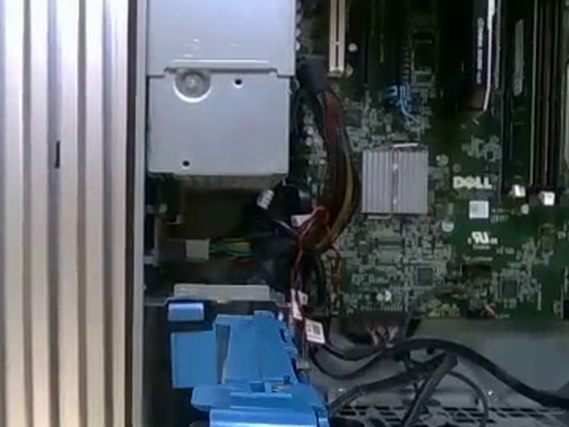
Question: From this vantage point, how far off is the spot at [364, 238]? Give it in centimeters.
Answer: 43.4 centimeters

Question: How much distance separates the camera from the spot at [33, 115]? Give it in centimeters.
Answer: 42.1 centimeters

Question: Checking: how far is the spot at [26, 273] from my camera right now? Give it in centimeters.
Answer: 41.3 centimeters

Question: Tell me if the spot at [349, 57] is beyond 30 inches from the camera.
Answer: No

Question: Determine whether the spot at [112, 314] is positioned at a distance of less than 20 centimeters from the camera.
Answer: No

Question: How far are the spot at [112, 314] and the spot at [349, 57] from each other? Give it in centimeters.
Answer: 23.8 centimeters

